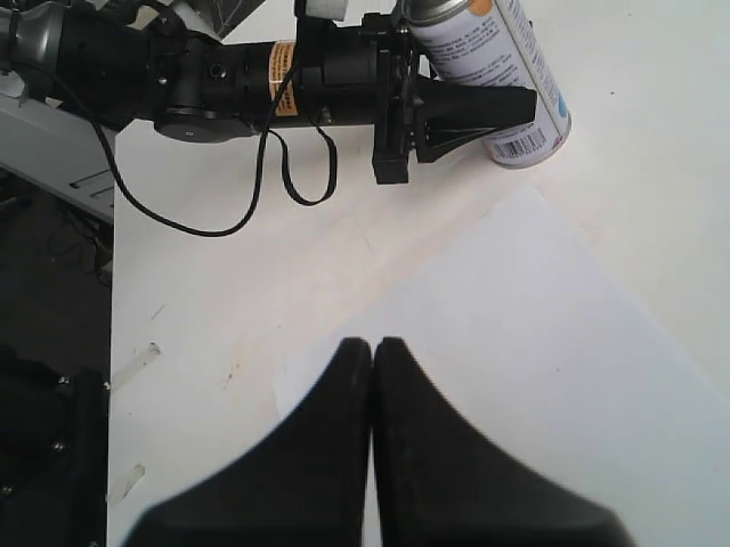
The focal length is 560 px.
> Relative to the gripper, where exactly is the can near (480, 42): left/right, above/below, ahead/behind in cm? A rough figure will do. Don't use digits.
Seven centimetres to the right, then seven centimetres up, then twenty-three centimetres forward.
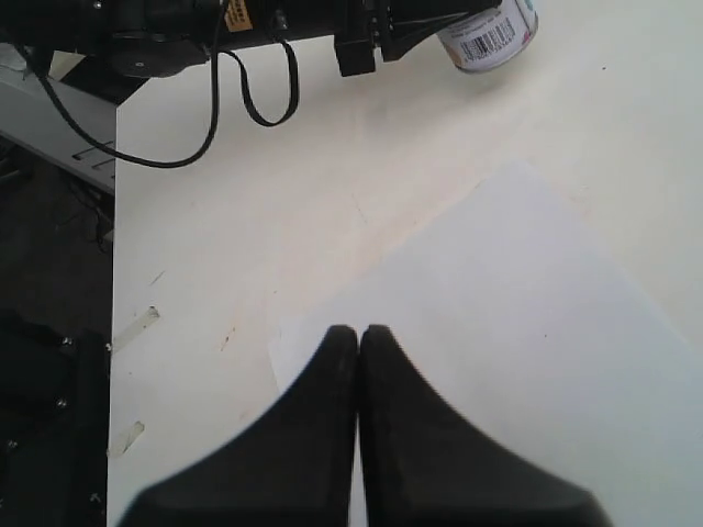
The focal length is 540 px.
> Relative to the gripper, where exactly is the can near (484, 41): left/right, above/below, ahead/behind in cm? A rough figure will do. Don't use digits.
Eight centimetres to the right, then seven centimetres up, then twenty-four centimetres forward.
